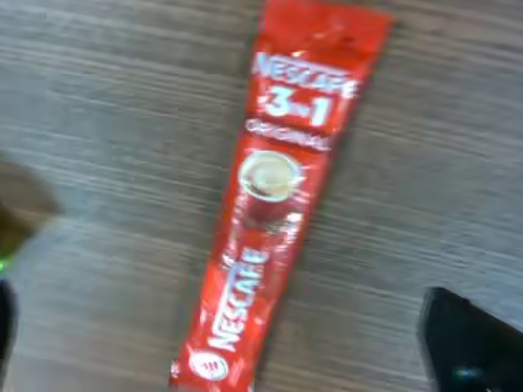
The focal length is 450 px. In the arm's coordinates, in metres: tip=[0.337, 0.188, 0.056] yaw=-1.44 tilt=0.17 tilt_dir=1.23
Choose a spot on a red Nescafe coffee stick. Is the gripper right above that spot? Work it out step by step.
Red Nescafe coffee stick: at (279, 173)
Going straight down, the gripper lands at: (242, 198)
Error right in the image ≈ 0.011 m
Error up in the image ≈ 0.010 m
Image right, in the arm's axes = (cos(yaw), sin(yaw)) = (cos(-1.44), sin(-1.44)) = (0.130, -0.991)
Image up, in the arm's axes = (-sin(yaw), cos(yaw)) = (0.991, 0.130)
Move = error right · image right + error up · image up = 0.011 · (0.130, -0.991) + 0.010 · (0.991, 0.130) = (0.011, -0.010) m
Target = tip + move = (0.337, 0.188) + (0.011, -0.010) = (0.348, 0.178) m
Length of the move = √(0.011² + (-0.010)²) = 0.015 m
Lined up (within 0.02 m)? 0.015 < 0.02, so yes
